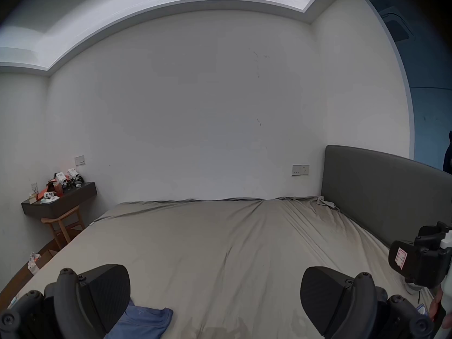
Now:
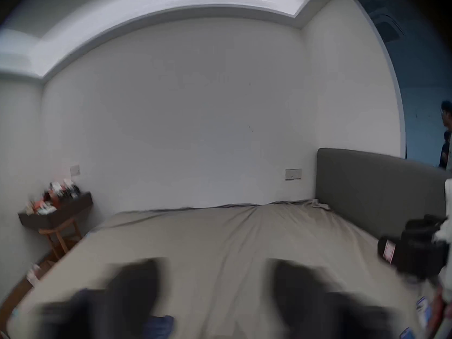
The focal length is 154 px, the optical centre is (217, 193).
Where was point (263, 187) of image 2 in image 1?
[269, 182]
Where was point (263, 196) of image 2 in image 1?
[269, 191]
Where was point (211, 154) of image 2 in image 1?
[217, 146]
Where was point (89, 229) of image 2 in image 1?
[92, 218]
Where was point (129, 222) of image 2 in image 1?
[132, 213]
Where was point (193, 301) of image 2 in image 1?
[193, 295]
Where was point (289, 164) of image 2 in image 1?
[296, 160]
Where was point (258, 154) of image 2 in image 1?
[265, 148]
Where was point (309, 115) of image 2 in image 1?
[318, 111]
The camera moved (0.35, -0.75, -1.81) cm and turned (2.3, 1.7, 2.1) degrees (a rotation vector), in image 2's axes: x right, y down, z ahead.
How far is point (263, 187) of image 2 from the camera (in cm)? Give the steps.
Match in image 1: (269, 182)
Lens distortion: small
Corrected for the turn = (269, 182) rotated by (-2.3, -1.7, -2.1) degrees = (264, 186)
Shift in x = 264 − 263 = 1 px, too small to triangulate
Depth ≈ 129.1 cm
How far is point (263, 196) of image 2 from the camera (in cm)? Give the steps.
Match in image 1: (269, 191)
Lens distortion: small
Corrected for the turn = (269, 191) rotated by (-2.3, -1.7, -2.1) degrees = (264, 195)
Shift in x = 264 − 263 = 1 px, too small to triangulate
Depth ≈ 131.5 cm
